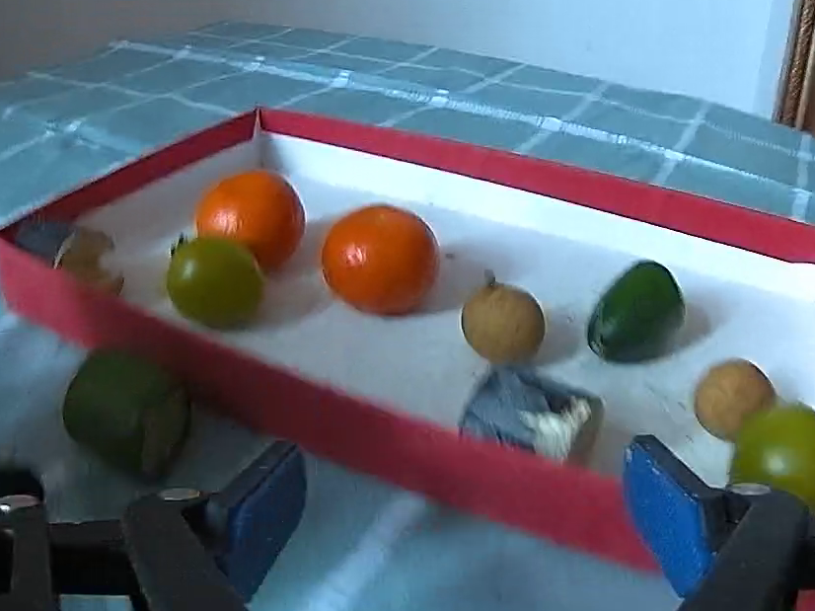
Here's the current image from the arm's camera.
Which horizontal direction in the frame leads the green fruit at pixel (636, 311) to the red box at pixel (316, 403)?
Left
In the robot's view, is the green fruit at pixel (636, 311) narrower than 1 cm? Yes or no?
No
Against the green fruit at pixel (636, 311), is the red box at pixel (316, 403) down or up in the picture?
Down
